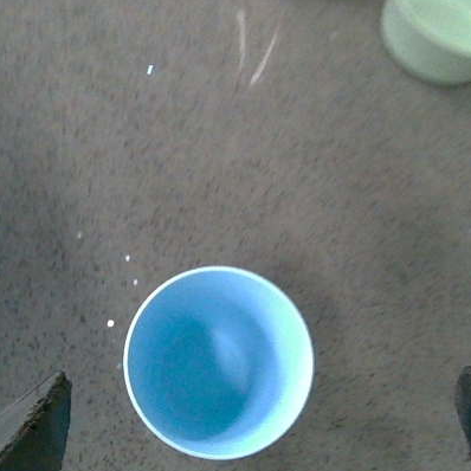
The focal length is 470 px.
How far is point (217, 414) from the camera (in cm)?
27.1
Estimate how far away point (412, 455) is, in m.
0.287
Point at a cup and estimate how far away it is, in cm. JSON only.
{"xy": [218, 362], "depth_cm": 28.2}
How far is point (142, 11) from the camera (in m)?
0.355
